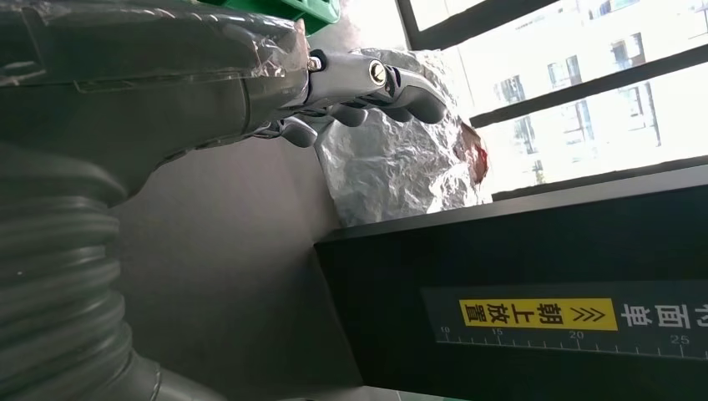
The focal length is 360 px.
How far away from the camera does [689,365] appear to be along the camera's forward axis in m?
0.208

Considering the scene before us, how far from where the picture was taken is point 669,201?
0.191m

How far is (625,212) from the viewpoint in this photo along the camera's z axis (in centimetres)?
20.2

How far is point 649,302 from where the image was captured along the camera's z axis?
0.686ft

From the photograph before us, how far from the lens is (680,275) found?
197 millimetres

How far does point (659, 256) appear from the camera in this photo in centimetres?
20.0

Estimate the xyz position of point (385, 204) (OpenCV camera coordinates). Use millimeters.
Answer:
(31, 2, 394)

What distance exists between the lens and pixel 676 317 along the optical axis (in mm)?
204

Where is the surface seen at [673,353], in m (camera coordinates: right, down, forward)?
(0.187, 0.089, 0.210)

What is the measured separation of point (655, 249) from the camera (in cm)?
20.0

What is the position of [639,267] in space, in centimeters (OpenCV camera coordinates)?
(16.4, 3.8, 20.7)

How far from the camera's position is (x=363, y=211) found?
0.385 m
